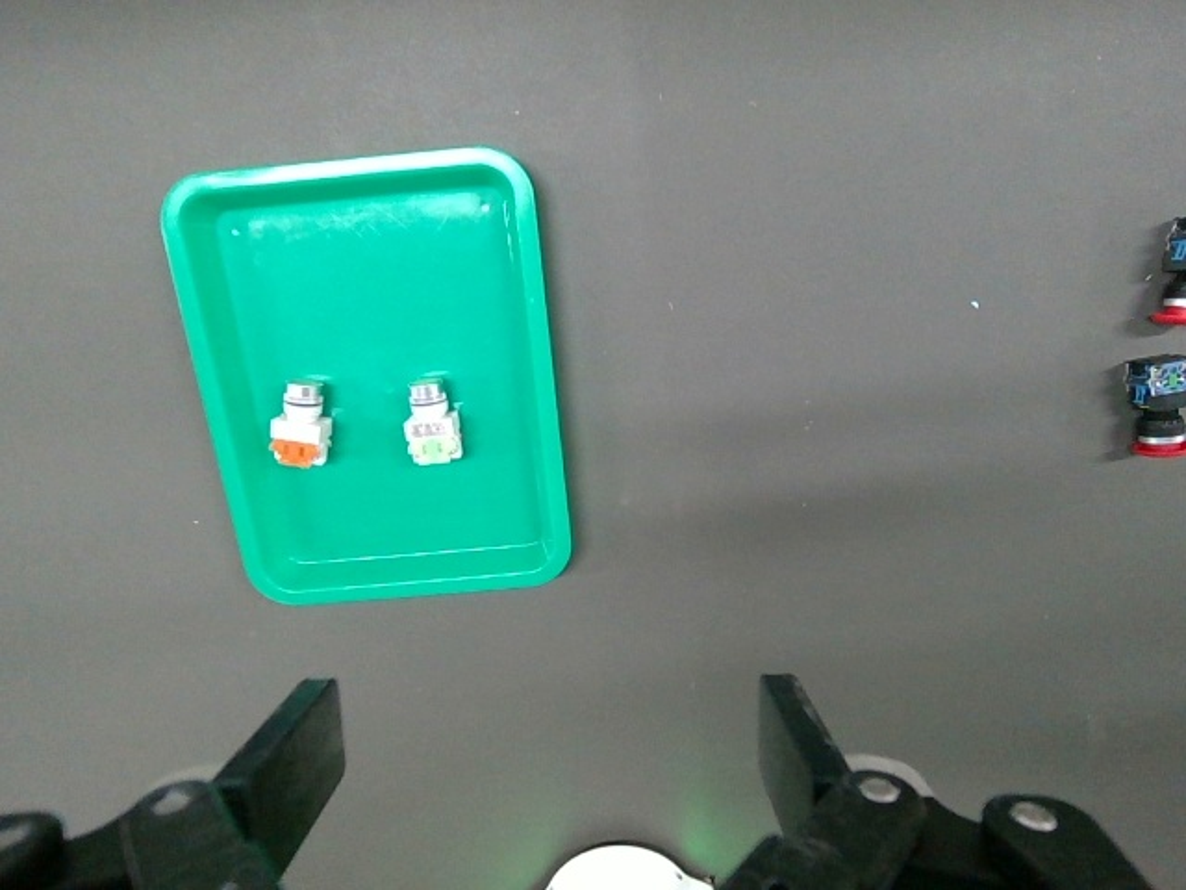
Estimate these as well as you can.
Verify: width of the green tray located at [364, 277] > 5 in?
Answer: Yes.
